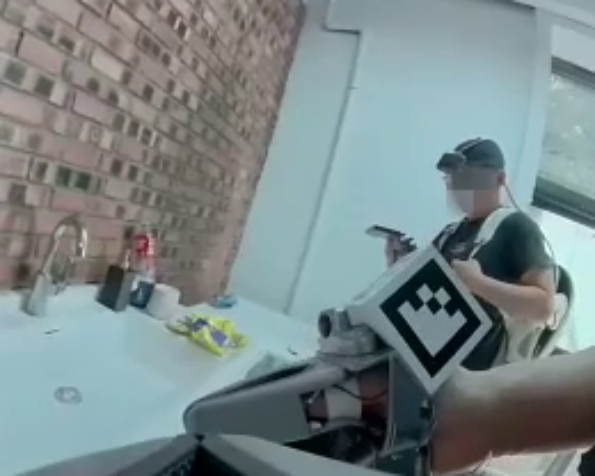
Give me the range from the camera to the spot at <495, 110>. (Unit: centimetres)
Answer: 177.4 centimetres
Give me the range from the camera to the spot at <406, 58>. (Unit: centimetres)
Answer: 187.0 centimetres
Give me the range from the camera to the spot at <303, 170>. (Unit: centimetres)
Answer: 194.5 centimetres
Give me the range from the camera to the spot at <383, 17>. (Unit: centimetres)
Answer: 189.9 centimetres
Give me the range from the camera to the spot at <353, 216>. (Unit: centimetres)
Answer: 187.4 centimetres
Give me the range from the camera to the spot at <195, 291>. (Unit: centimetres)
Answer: 161.9 centimetres
